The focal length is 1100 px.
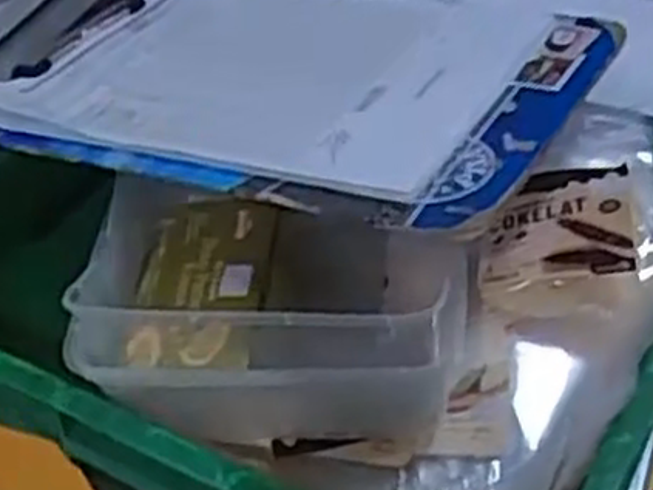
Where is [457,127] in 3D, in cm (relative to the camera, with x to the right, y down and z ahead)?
(6.9, -6.2, 57.7)

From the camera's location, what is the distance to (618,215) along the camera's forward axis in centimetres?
61.5

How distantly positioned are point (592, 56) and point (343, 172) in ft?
0.587

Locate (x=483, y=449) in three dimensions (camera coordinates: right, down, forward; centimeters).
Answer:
(8.4, 10.8, 58.5)

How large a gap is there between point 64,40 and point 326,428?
327 millimetres

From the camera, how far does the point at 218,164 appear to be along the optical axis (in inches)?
22.51

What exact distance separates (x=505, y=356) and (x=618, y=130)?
182mm

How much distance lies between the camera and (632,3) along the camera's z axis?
2.763 feet

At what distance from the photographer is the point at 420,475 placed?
0.577 m

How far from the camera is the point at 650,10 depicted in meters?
0.837

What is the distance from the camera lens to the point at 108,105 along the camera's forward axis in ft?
2.108

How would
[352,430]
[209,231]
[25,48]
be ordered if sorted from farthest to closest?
[25,48] → [209,231] → [352,430]

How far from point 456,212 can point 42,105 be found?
267 mm

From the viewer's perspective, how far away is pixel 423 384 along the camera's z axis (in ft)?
1.775

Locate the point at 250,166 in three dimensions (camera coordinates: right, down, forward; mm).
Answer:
(-38, -40, 564)

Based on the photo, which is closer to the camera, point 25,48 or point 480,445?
point 480,445

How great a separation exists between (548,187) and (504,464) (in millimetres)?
170

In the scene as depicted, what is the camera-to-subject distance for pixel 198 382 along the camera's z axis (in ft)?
1.782

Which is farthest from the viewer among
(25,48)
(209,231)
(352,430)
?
(25,48)

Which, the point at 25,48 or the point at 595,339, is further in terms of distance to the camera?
the point at 25,48

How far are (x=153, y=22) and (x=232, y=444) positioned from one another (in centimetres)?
30.2

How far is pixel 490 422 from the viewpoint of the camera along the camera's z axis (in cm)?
59.3
